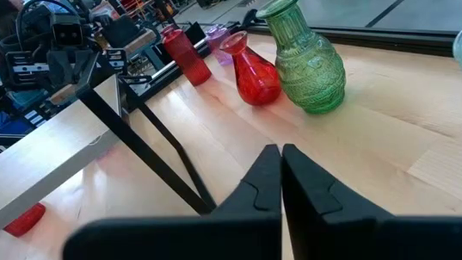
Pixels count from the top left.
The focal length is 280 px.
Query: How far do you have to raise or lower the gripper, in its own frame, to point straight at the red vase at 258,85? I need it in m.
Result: 0.05 down
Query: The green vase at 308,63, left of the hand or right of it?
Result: right
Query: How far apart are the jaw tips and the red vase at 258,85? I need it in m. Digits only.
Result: 0.30
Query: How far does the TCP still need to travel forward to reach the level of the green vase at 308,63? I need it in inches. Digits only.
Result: 8
